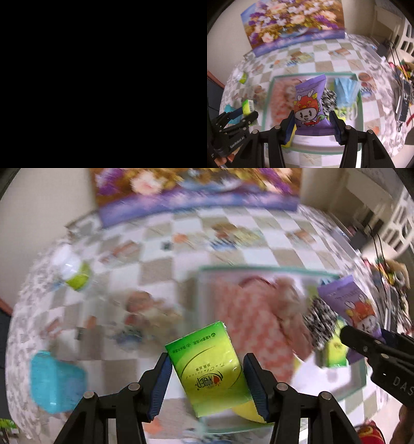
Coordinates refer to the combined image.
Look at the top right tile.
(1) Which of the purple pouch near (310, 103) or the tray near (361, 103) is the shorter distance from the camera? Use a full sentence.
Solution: Of the purple pouch near (310, 103) and the tray near (361, 103), the one in front from the camera's view is the purple pouch.
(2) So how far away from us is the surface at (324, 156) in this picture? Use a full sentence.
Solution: The surface at (324, 156) is at a depth of 6.5 inches.
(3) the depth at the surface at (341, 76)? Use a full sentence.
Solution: Relative to the camera, the surface at (341, 76) sits at a depth of 9.7 inches.
